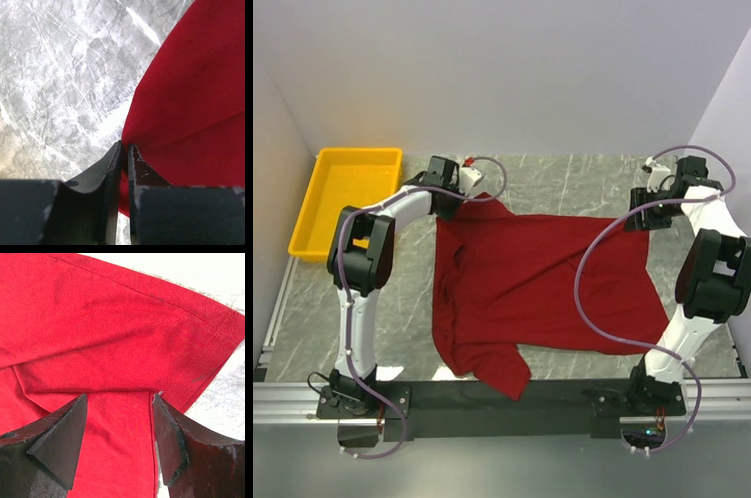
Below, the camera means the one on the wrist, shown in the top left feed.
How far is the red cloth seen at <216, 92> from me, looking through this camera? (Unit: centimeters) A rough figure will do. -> roughly 13 cm
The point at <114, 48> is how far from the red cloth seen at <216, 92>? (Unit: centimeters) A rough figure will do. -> roughly 8 cm
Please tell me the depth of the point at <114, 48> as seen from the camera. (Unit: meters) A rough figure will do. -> roughly 0.14 m
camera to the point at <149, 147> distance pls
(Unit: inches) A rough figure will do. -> roughly 6 in
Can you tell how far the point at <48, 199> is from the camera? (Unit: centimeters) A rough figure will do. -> roughly 4 cm
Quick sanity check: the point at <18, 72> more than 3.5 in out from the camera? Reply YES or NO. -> YES
